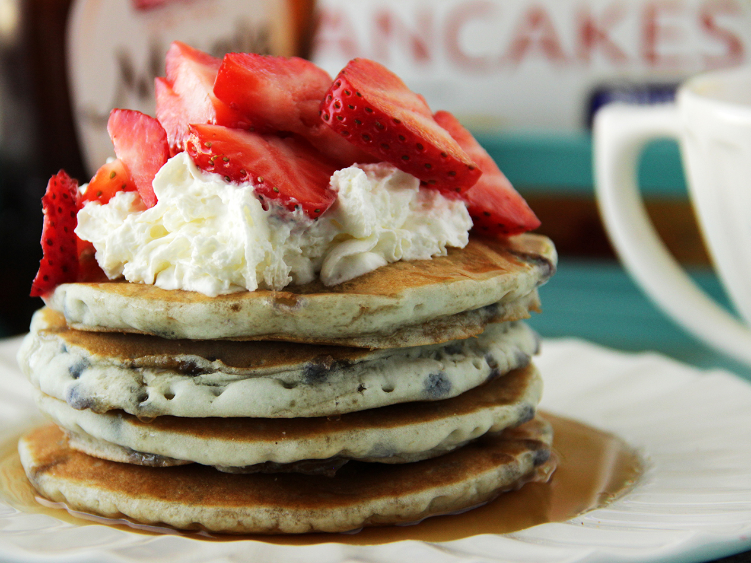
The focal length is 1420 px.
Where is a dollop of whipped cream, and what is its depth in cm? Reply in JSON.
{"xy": [271, 238], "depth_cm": 26.7}
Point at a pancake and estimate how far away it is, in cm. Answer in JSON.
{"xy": [283, 493], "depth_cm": 27.1}
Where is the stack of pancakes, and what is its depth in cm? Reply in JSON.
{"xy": [292, 396], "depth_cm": 26.5}
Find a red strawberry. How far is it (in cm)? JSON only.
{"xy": [283, 101], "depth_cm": 28.2}
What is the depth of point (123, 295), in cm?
26.9
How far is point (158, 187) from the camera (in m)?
0.278
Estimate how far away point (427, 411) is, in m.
0.279
